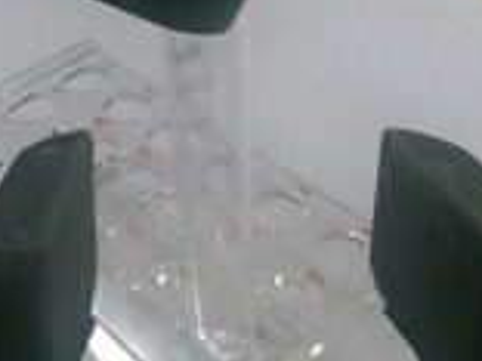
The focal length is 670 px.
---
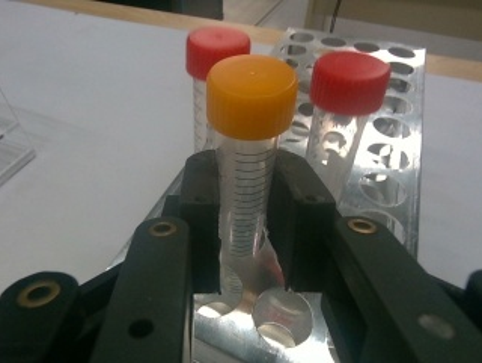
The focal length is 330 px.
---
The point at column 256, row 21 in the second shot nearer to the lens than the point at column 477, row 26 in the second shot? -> No
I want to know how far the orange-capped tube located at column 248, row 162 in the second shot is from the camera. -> Depth: 73mm.
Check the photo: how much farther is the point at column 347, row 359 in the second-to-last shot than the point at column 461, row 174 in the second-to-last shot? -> My estimate is 143mm.
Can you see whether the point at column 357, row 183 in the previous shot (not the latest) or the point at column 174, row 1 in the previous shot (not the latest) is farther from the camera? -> The point at column 357, row 183 in the previous shot (not the latest) sits farther back.
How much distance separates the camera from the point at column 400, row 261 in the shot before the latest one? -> It's 101mm away.
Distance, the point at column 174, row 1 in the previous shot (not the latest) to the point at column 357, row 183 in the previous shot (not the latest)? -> ~229mm
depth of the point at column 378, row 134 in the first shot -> 340mm.
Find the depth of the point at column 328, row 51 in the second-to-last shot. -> Somewhere near 391mm.
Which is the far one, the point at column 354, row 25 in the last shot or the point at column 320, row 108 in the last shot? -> The point at column 354, row 25 in the last shot, it's more distant.
